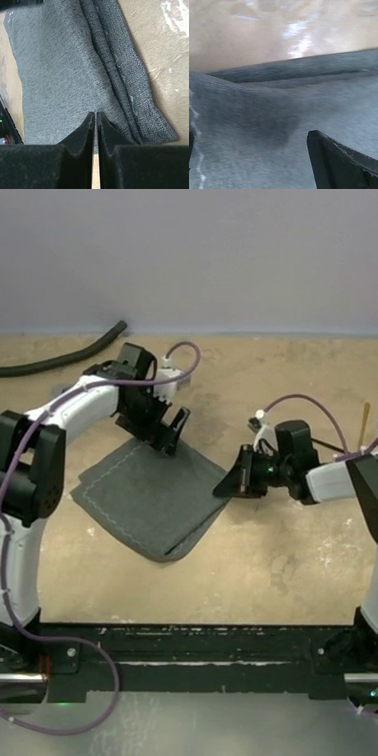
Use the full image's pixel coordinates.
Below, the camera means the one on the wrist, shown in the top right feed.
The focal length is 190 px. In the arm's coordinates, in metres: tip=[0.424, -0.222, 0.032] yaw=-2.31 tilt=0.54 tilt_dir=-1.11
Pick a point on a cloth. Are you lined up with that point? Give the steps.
Cloth: at (258, 109)
Where the gripper would land: (249, 125)
Offset right in the picture: about 0.007 m
Offset up in the picture: about 0.015 m
Picture right, in the arm's axes = (cos(yaw), sin(yaw)) = (cos(-2.31), sin(-2.31)) = (-0.674, -0.739)
Picture up, in the arm's axes = (-sin(yaw), cos(yaw)) = (0.739, -0.674)
Move = offset right * picture right + offset up * picture up = 0.007 * (-0.674, -0.739) + 0.015 * (0.739, -0.674) = (0.006, -0.015) m
Goal = tip + move = (0.424, -0.222) + (0.006, -0.015) = (0.430, -0.237) m
Distance to move = sqrt(0.006^2 + (-0.015)^2) = 0.016 m
Lined up (within 0.02 m)? 0.016 < 0.02, so yes
